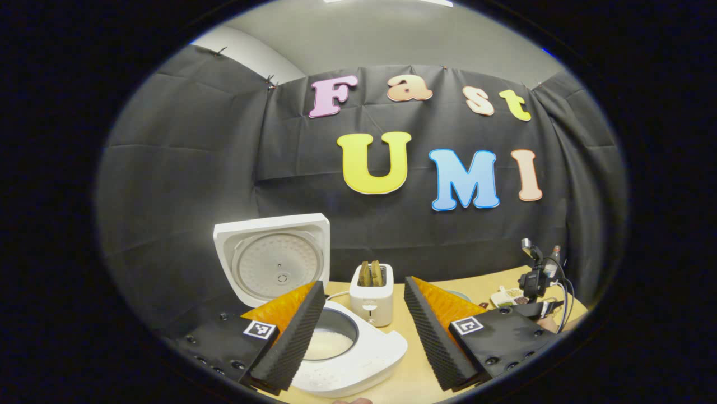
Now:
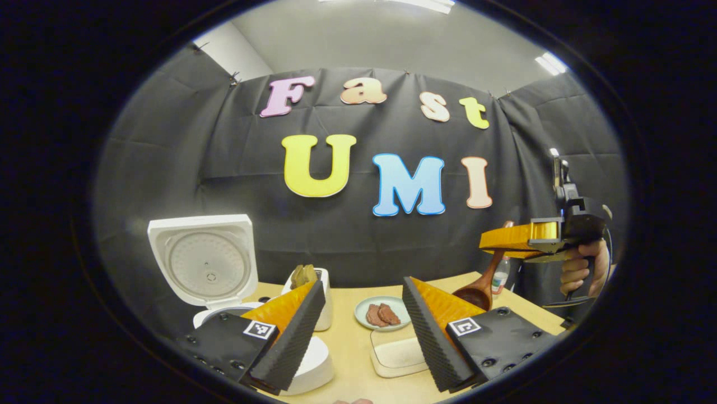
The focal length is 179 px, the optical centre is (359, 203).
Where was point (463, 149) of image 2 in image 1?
[511, 142]
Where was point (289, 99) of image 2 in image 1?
[336, 99]
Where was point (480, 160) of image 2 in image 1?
[528, 152]
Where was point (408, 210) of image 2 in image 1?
[465, 204]
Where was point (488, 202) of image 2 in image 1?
[539, 194]
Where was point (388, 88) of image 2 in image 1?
[431, 84]
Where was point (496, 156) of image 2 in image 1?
[542, 148]
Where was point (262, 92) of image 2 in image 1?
[306, 93]
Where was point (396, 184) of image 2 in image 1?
[453, 179]
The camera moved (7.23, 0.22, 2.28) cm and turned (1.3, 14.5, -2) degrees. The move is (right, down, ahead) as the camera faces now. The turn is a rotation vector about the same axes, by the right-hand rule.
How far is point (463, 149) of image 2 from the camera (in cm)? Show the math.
Same point in image 1: (511, 142)
Lens distortion: too large to triangulate
Estimated depth: about 83.2 cm
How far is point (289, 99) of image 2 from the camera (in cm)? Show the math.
Same point in image 1: (336, 99)
Lens distortion: too large to triangulate
Estimated depth: about 80.4 cm
